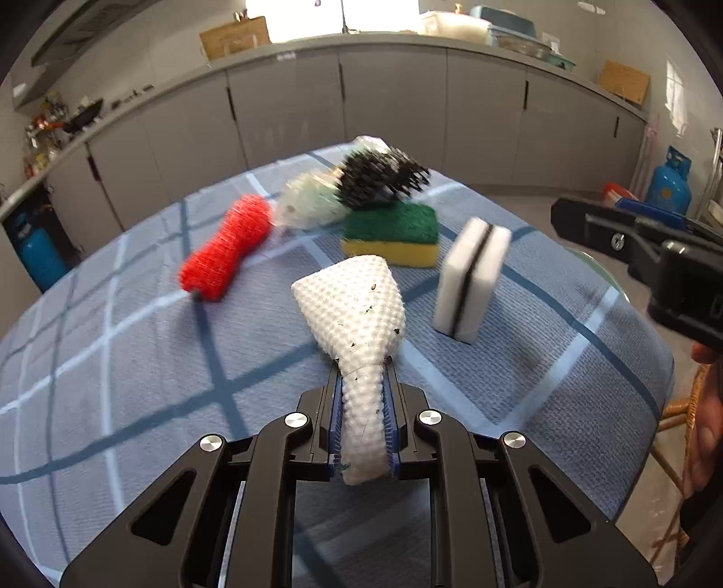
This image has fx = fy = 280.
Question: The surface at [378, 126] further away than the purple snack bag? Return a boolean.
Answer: I can't see the purple snack bag here.

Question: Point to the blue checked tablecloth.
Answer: [136, 362]

